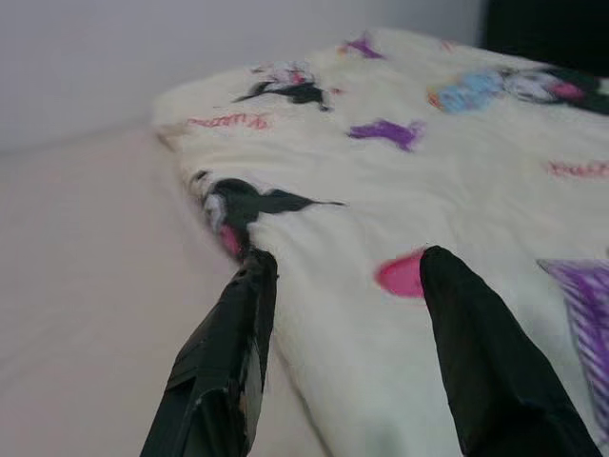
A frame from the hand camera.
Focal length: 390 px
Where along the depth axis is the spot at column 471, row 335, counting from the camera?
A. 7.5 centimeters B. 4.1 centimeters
A
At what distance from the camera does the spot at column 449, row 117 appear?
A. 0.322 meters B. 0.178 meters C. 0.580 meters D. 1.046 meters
C
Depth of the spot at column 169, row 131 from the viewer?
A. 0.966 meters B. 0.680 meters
B
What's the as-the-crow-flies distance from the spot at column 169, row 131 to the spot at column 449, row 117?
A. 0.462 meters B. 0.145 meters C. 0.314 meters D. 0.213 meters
A
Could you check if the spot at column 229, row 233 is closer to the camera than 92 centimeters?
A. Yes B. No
A
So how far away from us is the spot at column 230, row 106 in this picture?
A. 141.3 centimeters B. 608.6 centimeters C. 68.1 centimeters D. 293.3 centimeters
C
